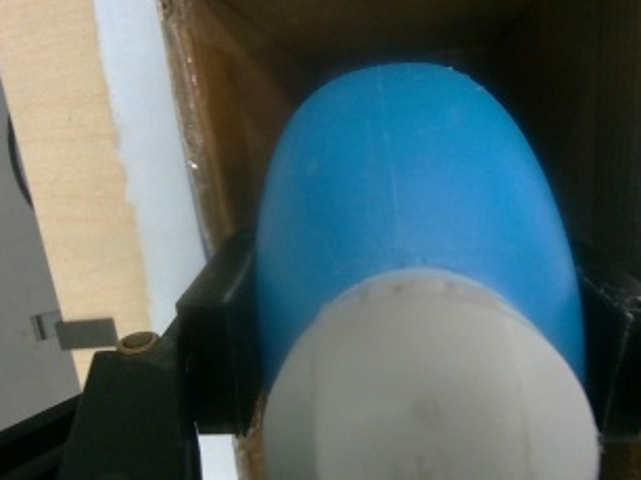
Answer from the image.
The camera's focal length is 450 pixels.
Pixel 470,374 is how far from the blue bottle at 414,201?
Options: 12 cm | 3 cm | 6 cm

3 cm

From where the camera stands, is pixel 30,165 or pixel 470,374 closer?
Options: pixel 470,374 | pixel 30,165

pixel 470,374

What's farther from the viewpoint: the blue bottle at 414,201 or pixel 15,40?
Options: pixel 15,40 | the blue bottle at 414,201

pixel 15,40

Can you tell me whether pixel 257,159 or pixel 72,94 is closer to the camera?
Options: pixel 72,94 | pixel 257,159

pixel 257,159

Give me the depth of pixel 67,74.
Options: 186 cm | 54 cm | 29 cm | 100 cm

29 cm

